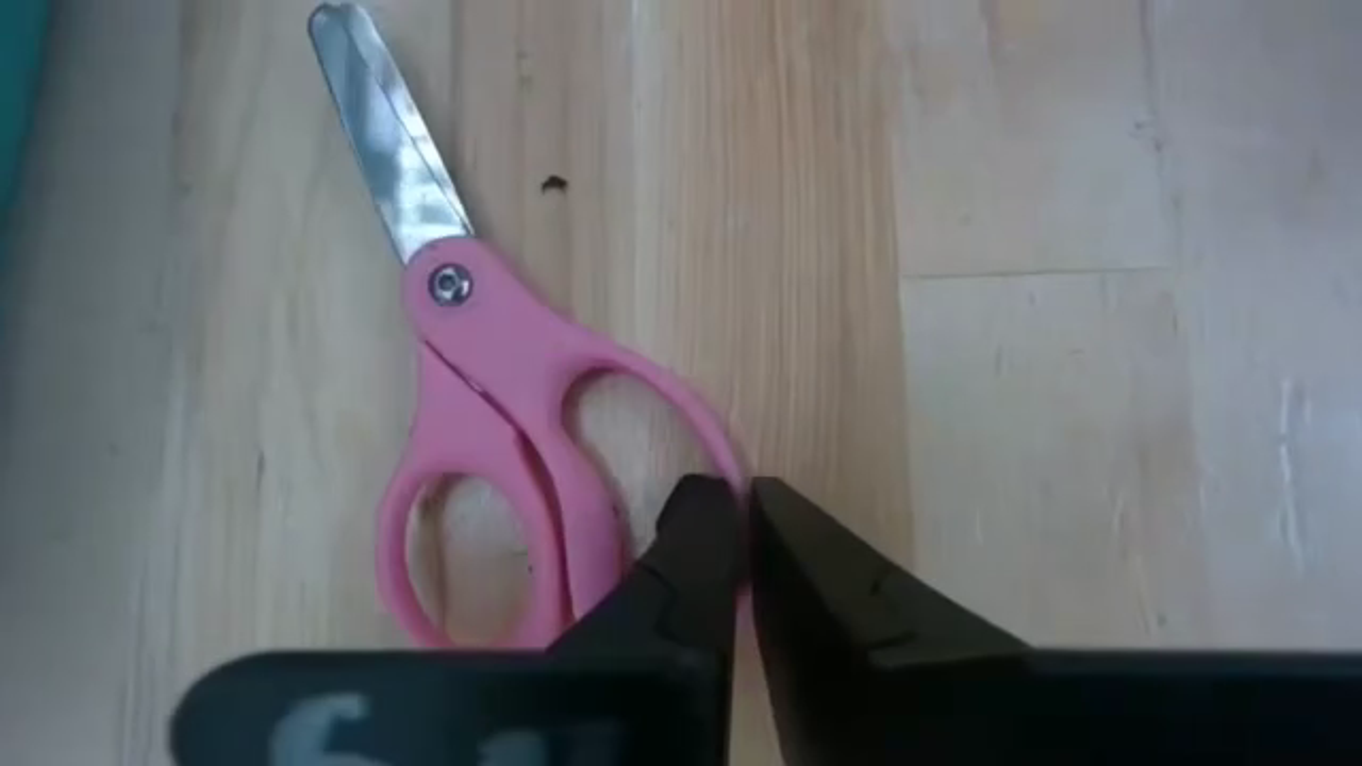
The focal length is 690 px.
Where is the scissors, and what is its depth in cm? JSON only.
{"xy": [503, 354], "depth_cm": 10.3}
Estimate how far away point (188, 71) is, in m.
0.114
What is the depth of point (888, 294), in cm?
10.2
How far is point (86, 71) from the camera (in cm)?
11.5
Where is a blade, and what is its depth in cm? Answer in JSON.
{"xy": [418, 203], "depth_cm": 10.5}
